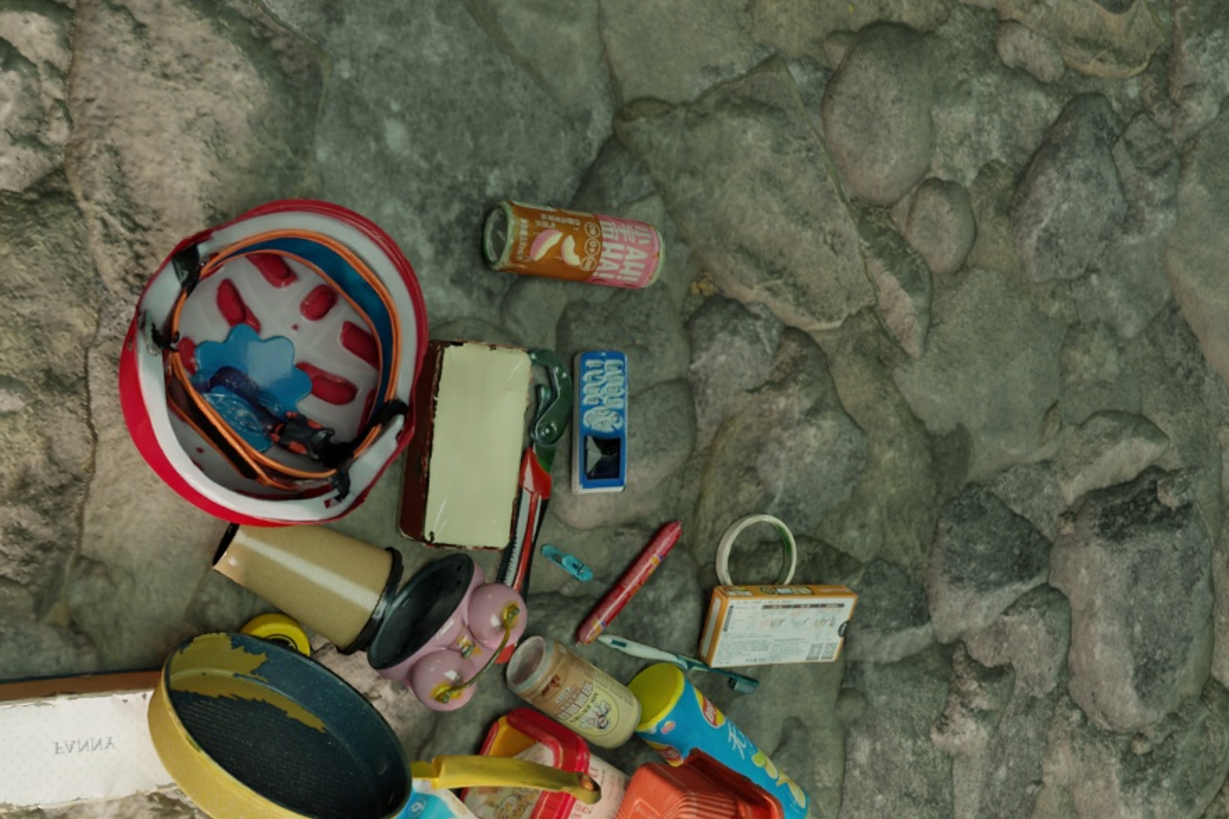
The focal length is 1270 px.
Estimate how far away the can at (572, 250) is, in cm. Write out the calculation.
Edges: (482, 233), (663, 260)
True span ≈ 15.3 cm
Span in the image = √((663 - 482)² + (260 - 233)²) = 183 px
Distance from the camera = focal length · true span / span in the image = 1270 · 15.3 / 183 = 106.2 cm
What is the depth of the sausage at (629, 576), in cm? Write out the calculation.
Edges: (680, 522), (578, 643)
True span ≈ 14.3 cm
Span in the image = √((680 - 578)² + (643 - 522)²) = 158 px
Distance from the camera = focal length · true span / span in the image = 1270 · 14.3 / 158 = 114.9 cm
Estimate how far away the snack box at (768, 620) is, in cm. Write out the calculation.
Edges: (702, 626), (847, 624)
True span ≈ 13.8 cm
Span in the image = √((847 - 702)² + (626 - 624)²) = 145 px
Distance from the camera = focal length · true span / span in the image = 1270 · 13.8 / 145 = 120.9 cm
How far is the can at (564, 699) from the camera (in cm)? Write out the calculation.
Edges: (513, 652), (635, 730)
True span ≈ 12.7 cm
Span in the image = √((635 - 513)² + (730 - 652)²) = 145 px
Distance from the camera = focal length · true span / span in the image = 1270 · 12.7 / 145 = 111.2 cm
